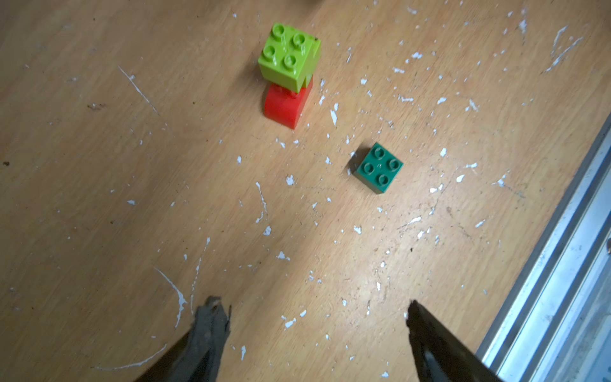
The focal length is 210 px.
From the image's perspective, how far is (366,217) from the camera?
8.23 inches

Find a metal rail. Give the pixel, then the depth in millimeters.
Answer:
(561, 264), 210 millimeters

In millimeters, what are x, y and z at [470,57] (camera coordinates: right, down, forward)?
(163, -132, 221)

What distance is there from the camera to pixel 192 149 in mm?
207

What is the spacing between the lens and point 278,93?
19.0 centimetres

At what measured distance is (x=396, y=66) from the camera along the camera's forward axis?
0.714 feet

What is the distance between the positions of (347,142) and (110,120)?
9.09 inches

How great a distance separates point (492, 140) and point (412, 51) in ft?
0.385

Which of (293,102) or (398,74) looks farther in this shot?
(398,74)

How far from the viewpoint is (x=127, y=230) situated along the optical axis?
0.201m

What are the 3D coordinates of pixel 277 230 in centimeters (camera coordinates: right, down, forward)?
(-3.3, 3.3, 20.5)

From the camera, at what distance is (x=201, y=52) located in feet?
0.695

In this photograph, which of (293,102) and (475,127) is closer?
(293,102)

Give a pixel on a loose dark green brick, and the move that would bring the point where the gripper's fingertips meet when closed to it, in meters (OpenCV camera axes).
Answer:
[378, 167], offset (0.059, -0.072, 0.097)

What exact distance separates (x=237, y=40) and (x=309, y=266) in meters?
0.221

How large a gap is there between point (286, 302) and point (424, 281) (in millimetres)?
134

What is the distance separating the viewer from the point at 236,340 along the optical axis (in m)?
0.200

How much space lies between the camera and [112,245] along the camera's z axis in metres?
0.200
